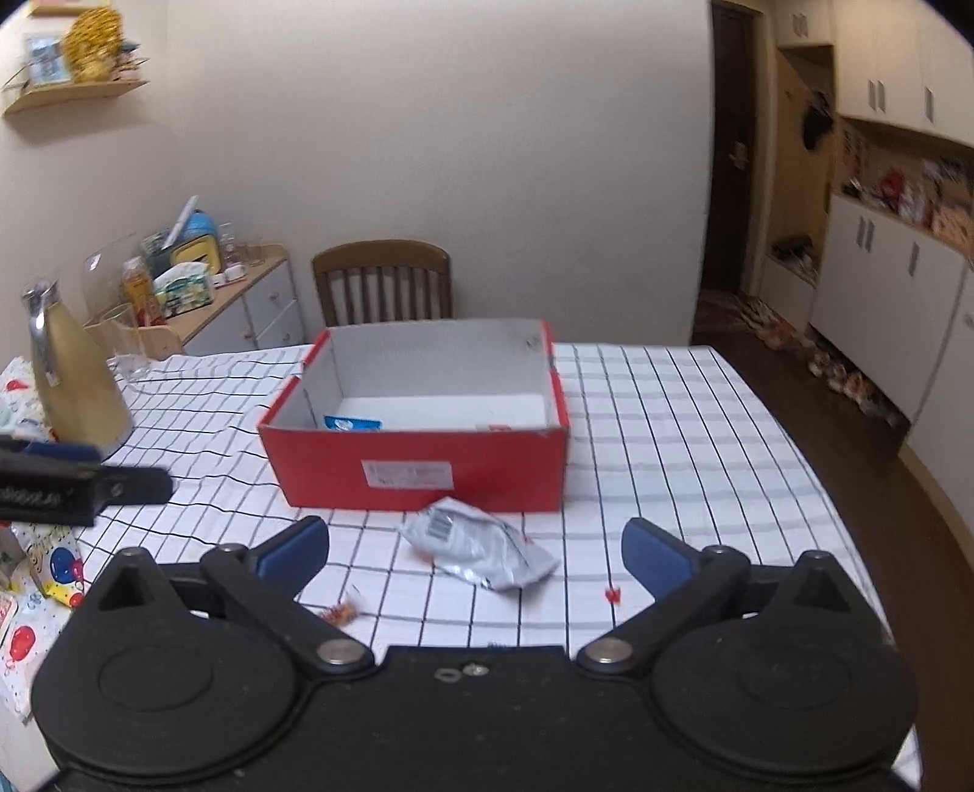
How long is the silver snack bag from one end to the other?
About 12.4 cm
Out of the sideboard and the red box, which is closer in?
The red box
